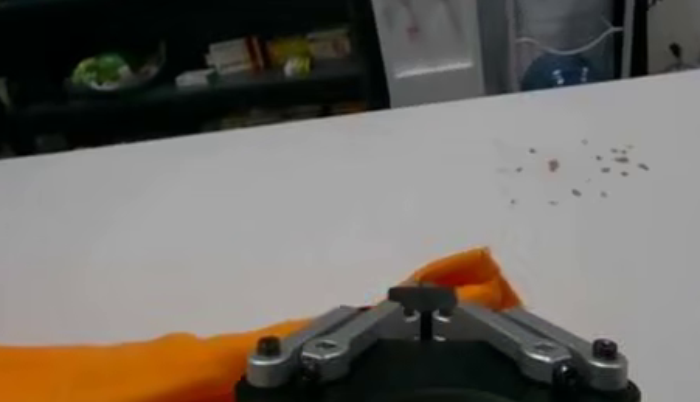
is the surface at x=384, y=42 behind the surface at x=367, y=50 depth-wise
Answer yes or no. No.
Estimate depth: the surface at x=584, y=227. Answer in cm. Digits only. 36
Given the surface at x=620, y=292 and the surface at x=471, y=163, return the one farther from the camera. surface at x=471, y=163
